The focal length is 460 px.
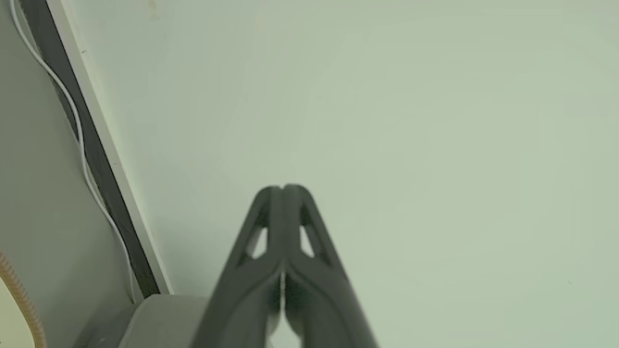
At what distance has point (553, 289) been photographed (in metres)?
0.803

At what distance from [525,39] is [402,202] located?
293 millimetres

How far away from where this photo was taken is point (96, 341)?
643 mm

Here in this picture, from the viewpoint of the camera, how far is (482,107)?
0.625m

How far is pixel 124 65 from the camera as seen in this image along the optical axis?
630 millimetres

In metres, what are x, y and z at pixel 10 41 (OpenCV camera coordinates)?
(-0.411, -0.184, 0.578)

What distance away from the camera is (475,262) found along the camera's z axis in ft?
2.592

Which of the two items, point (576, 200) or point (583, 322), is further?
point (583, 322)

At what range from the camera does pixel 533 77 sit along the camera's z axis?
0.592 meters

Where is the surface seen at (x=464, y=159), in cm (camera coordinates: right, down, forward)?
(22.2, -2.1, 67.7)

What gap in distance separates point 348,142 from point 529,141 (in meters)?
0.247

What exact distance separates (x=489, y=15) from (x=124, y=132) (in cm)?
54.5

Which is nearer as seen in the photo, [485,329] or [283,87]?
[283,87]

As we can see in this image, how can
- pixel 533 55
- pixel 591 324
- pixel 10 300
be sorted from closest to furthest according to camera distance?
pixel 10 300
pixel 533 55
pixel 591 324

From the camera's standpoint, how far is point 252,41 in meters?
0.598

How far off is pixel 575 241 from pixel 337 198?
377 millimetres

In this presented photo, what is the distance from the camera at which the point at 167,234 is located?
83.4 centimetres

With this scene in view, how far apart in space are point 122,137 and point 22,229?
205 mm

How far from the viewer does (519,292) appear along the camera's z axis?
32.25 inches

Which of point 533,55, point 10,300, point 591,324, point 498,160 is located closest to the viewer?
point 10,300

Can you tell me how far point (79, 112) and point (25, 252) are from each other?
22.6 centimetres

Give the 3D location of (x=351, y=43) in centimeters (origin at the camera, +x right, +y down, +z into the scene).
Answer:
(5.3, -16.9, 59.0)

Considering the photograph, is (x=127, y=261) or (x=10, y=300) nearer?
(x=10, y=300)
